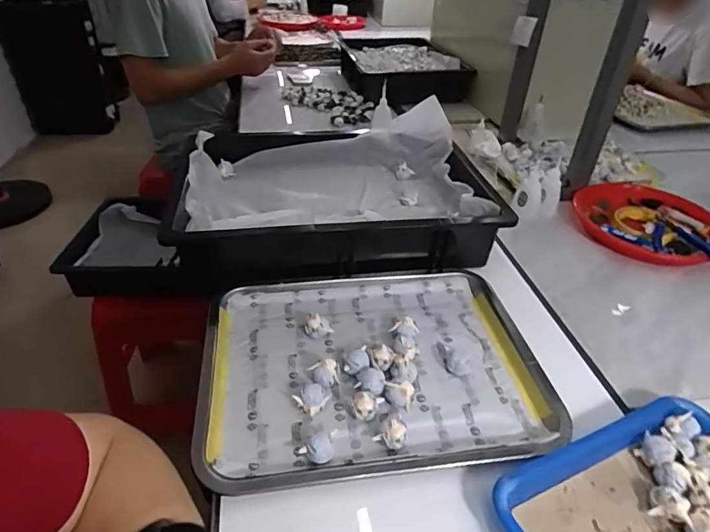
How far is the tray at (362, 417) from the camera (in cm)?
49.5
